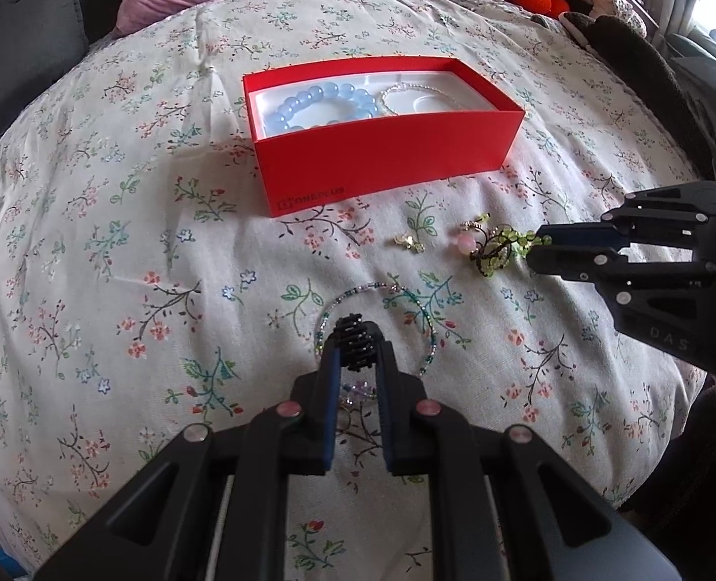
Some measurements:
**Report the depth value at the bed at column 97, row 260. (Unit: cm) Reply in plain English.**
The bed at column 97, row 260 sits 15.1 centimetres from the camera.

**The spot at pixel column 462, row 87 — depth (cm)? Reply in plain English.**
Relative to the camera, the spot at pixel column 462, row 87 sits at a depth of 19.6 centimetres.

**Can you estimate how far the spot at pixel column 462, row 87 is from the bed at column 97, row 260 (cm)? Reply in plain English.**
The direct distance between the bed at column 97, row 260 and the spot at pixel column 462, row 87 works out to 30.6 centimetres.

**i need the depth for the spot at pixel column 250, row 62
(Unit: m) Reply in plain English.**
From where the picture was taken, the spot at pixel column 250, row 62 is about 0.247 metres away.

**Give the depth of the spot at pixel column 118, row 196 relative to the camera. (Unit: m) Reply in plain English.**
The depth of the spot at pixel column 118, row 196 is 0.169 metres.

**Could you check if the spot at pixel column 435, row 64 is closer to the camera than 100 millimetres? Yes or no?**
no

